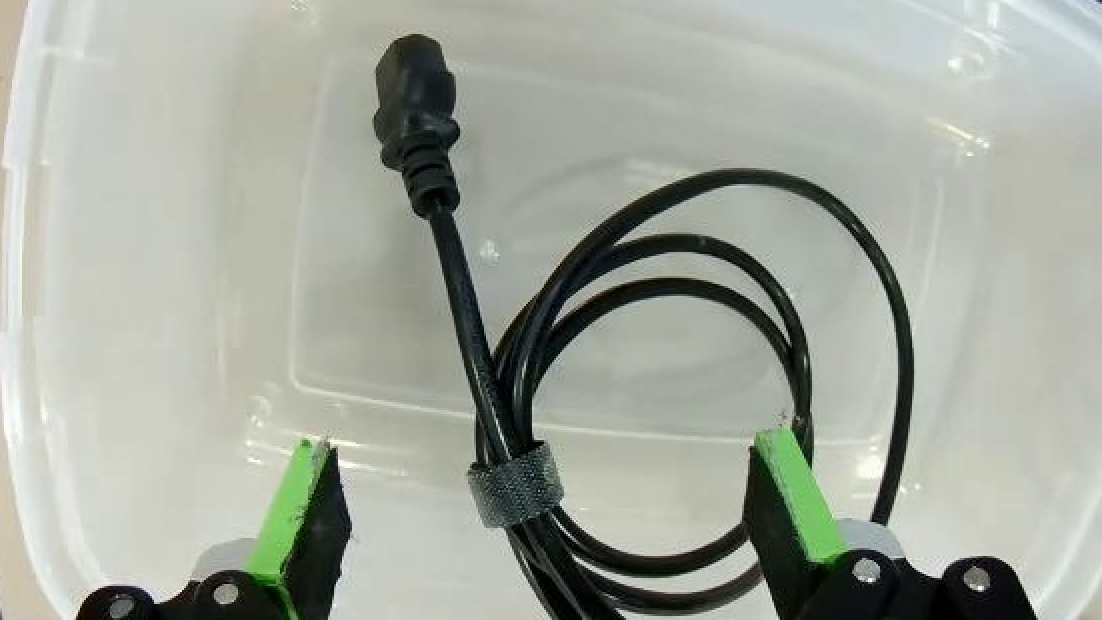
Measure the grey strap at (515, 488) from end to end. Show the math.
Actual size ≈ 1.7 cm
Opposite edges: (477, 502), (556, 474)
Size in pixels = √((556 − 477)² + (502 − 474)²) = 84 px
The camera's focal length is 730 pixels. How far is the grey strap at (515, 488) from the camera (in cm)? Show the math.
Distance = focal length × actual size ÷ size in pixels = 730 × 1.7 ÷ 84 = 14.8 cm
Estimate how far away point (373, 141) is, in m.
0.230
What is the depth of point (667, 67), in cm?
23.5
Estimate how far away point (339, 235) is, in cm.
23.5
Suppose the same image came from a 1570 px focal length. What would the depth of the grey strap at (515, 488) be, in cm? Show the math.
Distance = focal length × actual size ÷ size in pixels = 1570 × 1.7 ÷ 84 = 31.8 cm
